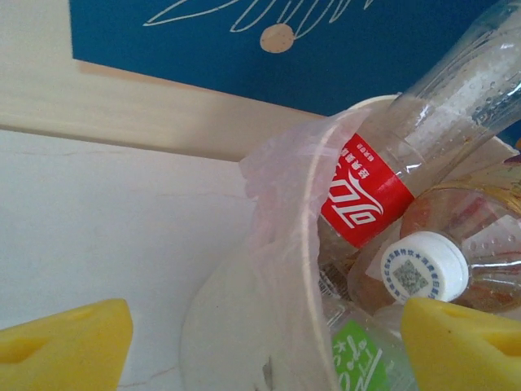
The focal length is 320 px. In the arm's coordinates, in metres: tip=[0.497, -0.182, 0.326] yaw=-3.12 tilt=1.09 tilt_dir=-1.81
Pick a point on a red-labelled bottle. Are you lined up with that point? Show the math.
Red-labelled bottle: pixel (358, 191)
Going straight down, the gripper lands at: (137, 377)
Offset right in the image: about 0.073 m
Offset up in the image: about 0.081 m
Image right, in the arm's axes = (cos(yaw), sin(yaw)) = (cos(-3.12), sin(-3.12)) = (-1.000, -0.022)
Image up, in the arm's axes = (-sin(yaw), cos(yaw)) = (0.022, -1.000)
Move = offset right * image right + offset up * image up = 0.073 * (-1.000, -0.022) + 0.081 * (0.022, -1.000) = (-0.071, -0.083) m
New position = tip + move = (0.497, -0.182) + (-0.071, -0.083) = (0.426, -0.265) m
Distance to move = sqrt((-0.071)^2 + (-0.083)^2) = 0.109 m
Lined up (within 0.02 m)? 0.109 >= 0.02, so no
